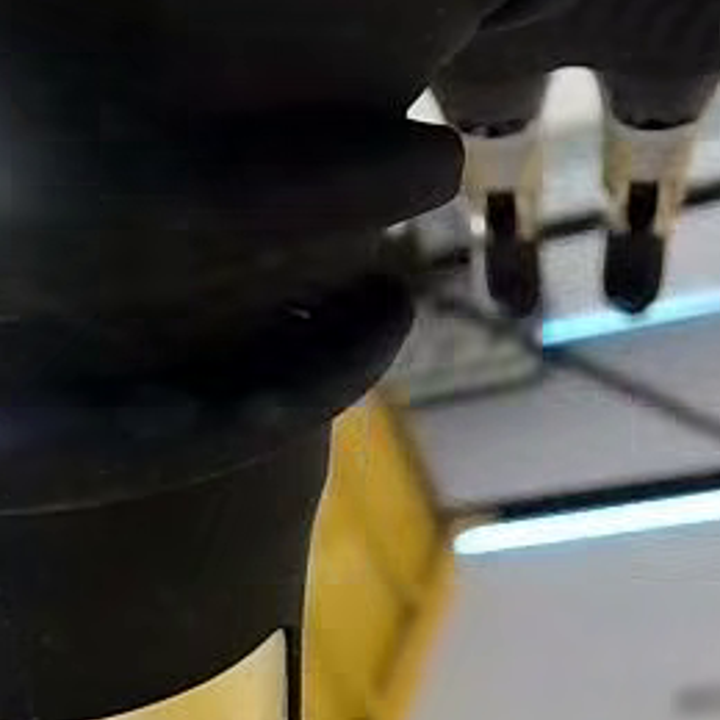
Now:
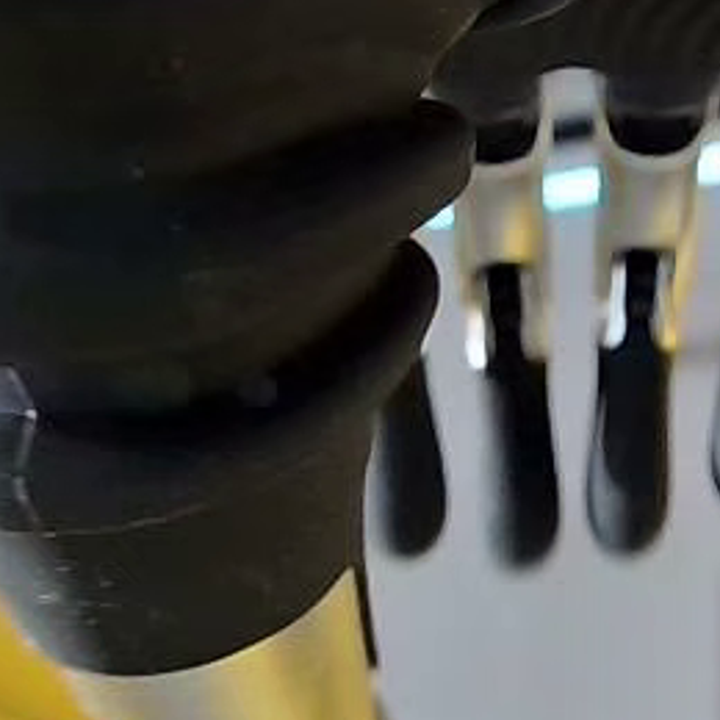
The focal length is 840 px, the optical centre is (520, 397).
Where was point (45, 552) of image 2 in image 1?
on the gripper
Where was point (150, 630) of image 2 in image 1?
on the gripper
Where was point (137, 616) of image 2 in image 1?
on the gripper
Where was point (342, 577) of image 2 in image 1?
on the gripper
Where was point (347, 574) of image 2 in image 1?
on the gripper
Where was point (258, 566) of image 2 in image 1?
on the gripper
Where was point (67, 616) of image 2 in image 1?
on the gripper
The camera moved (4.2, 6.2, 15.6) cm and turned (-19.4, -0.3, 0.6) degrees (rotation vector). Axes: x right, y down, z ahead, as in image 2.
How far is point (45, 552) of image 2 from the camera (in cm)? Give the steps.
In image 1: it moves with the camera, so can't triangulate
Depth by eye ≈ 6.3 cm
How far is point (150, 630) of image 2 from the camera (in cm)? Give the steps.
In image 1: it moves with the camera, so can't triangulate
Depth by eye ≈ 7.2 cm
